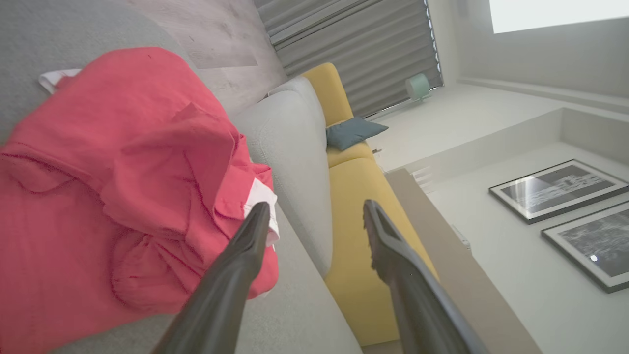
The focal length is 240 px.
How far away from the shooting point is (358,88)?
3502mm

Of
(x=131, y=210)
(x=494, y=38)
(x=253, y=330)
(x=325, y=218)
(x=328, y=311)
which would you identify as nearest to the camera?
(x=131, y=210)

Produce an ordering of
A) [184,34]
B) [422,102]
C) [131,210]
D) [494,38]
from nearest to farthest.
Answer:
[131,210], [184,34], [494,38], [422,102]

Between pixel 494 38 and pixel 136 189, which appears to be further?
pixel 494 38

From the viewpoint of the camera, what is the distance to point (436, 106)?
283.8 centimetres

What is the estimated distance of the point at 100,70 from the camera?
15.6 cm

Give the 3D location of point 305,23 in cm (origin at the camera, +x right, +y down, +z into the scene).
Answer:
(-11.9, -213.8, 308.3)

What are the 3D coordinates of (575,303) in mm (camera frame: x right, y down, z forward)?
(1113, 496, 954)

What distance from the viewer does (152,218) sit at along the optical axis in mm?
135

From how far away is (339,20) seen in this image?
3106 millimetres

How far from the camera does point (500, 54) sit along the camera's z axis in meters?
2.502

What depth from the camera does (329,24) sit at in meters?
3.126

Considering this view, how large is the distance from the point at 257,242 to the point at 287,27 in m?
3.707

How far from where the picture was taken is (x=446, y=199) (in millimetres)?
1845

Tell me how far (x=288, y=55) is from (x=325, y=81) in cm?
102.1

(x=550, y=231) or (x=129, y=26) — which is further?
(x=550, y=231)

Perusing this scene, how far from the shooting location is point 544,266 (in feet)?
3.738

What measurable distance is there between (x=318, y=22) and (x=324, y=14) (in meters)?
0.115

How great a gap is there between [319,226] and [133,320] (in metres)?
0.665

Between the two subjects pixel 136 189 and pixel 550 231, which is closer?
pixel 136 189

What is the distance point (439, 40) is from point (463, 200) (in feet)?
8.526

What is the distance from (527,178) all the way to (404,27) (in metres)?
2.586

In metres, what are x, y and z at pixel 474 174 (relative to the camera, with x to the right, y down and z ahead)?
(1.315, -0.107, 1.950)
